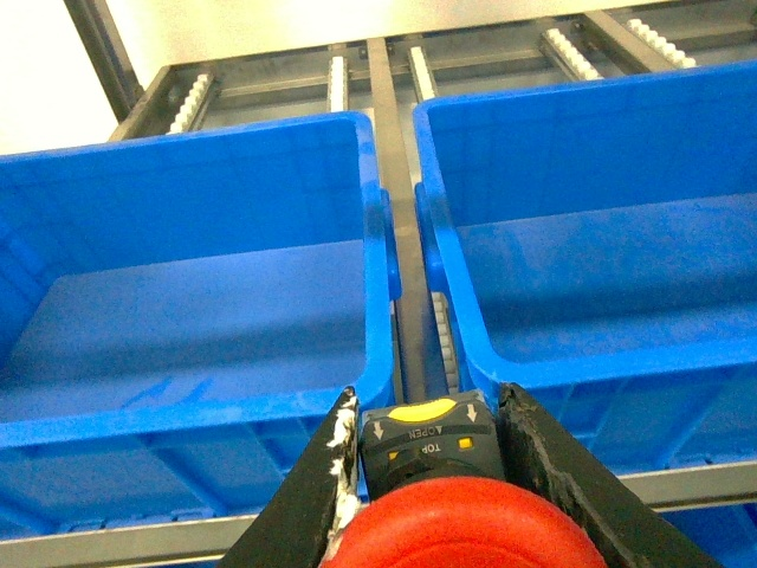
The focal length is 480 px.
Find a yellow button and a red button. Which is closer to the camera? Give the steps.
Yellow button: pixel (416, 413), depth ≈ 9.4 cm
Red button: pixel (451, 521), depth ≈ 6.2 cm
Depths: 6.2 < 9.4
Answer: red button
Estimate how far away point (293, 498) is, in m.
0.068
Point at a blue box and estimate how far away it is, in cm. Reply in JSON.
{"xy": [198, 283], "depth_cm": 54.6}
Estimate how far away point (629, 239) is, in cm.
52.8
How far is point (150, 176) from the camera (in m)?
0.486
